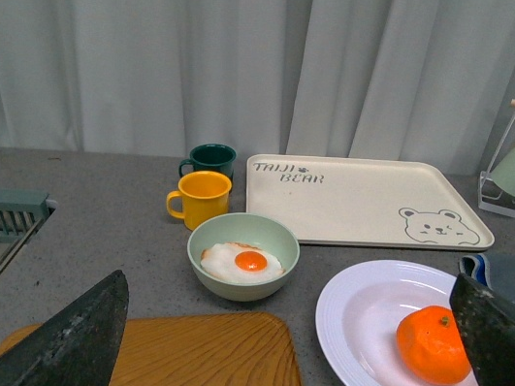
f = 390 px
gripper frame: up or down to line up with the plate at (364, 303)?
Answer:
Shift down.
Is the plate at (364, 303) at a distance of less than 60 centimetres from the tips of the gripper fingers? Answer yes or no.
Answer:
yes
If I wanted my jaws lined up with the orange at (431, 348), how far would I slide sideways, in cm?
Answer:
It's 15.7 centimetres to the right.
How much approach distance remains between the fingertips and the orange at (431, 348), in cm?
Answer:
16.7 centimetres ahead.
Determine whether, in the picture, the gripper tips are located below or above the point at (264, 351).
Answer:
The gripper tips appear above the point at (264, 351) in the picture.
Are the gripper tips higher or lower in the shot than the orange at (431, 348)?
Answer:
The gripper tips are higher in the shot.
